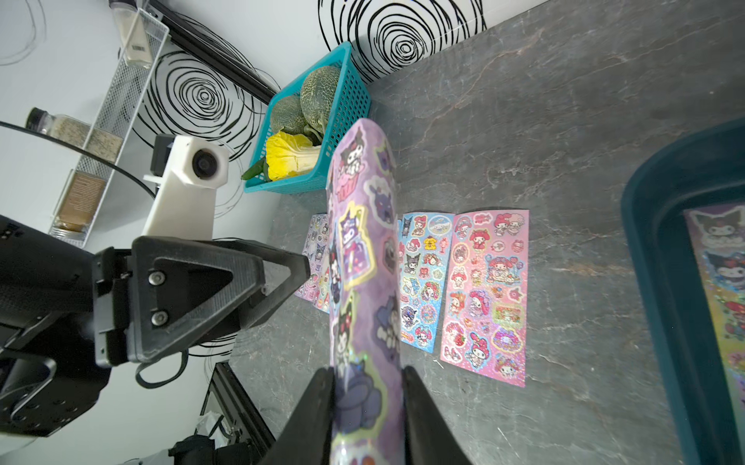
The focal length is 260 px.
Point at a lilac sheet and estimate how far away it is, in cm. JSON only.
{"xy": [363, 257], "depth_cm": 8.7}
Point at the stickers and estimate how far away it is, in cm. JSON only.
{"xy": [485, 290], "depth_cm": 29.4}
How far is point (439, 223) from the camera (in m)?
0.359
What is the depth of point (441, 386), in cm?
30.2
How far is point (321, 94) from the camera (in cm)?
47.9
